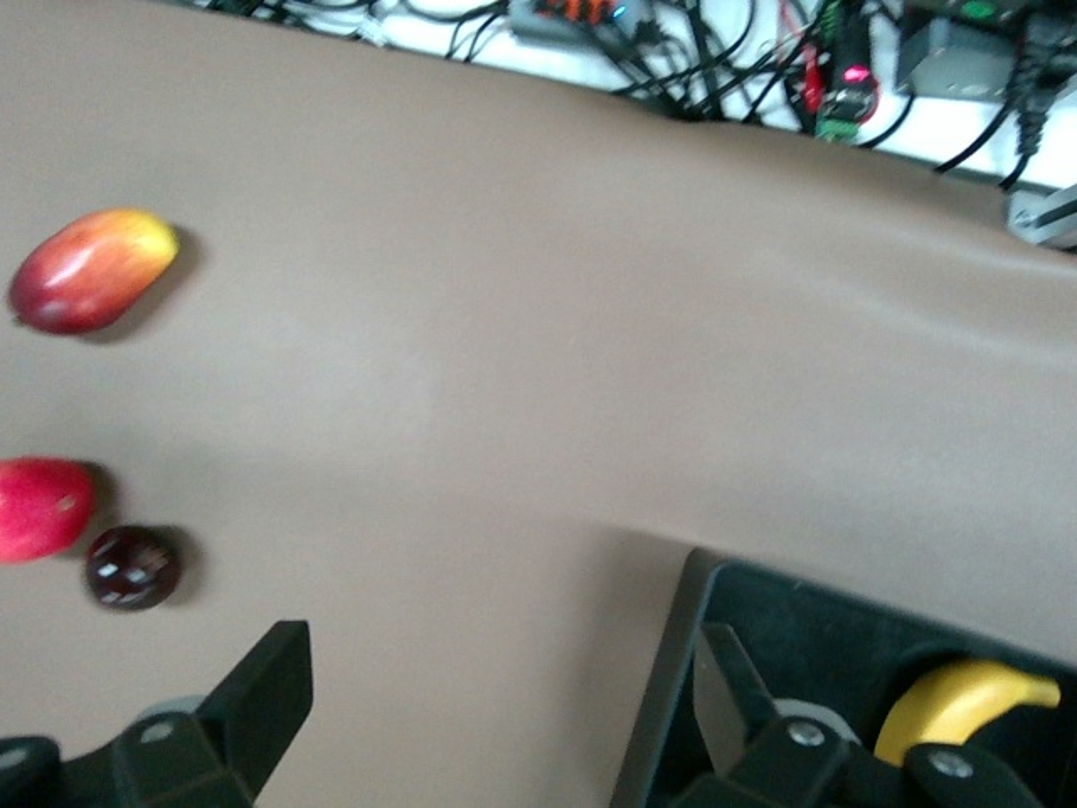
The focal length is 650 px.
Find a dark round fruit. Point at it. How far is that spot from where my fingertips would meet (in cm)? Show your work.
Where the fingertips would meet: pixel (503, 657), depth ≈ 16.4 cm
Dark round fruit: pixel (133, 566), depth ≈ 43.8 cm
Forward = object depth - fingertip depth = 43.8 - 16.4 = 27.4 cm
Right of the fingertips ≈ -26.7 cm
Down from the fingertips ≈ 4.3 cm
Total distance = √(forward² + right² + down²) = √(27.4² + (-26.7)² + 4.3²) = 38.5 cm
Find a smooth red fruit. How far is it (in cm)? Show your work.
Pixel: (42, 507)
Opposite edges: (47, 458), (47, 556)
Size in the image = 556 - 458 = 98 px
Actual size ≈ 6.7 cm
Depth = focal length × actual size / size in the image = 650 × 6.7 / 98 = 44.4 cm
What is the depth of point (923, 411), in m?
0.47
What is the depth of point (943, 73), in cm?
45.6
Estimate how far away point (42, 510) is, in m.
0.43
